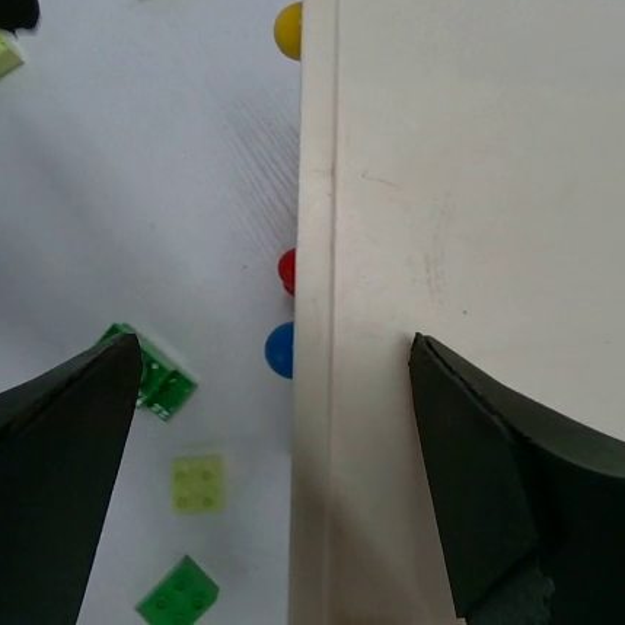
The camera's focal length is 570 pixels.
The dark green lego located at <187, 592> within 7 in of the fingers' ends? Format: JSON
=> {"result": false}
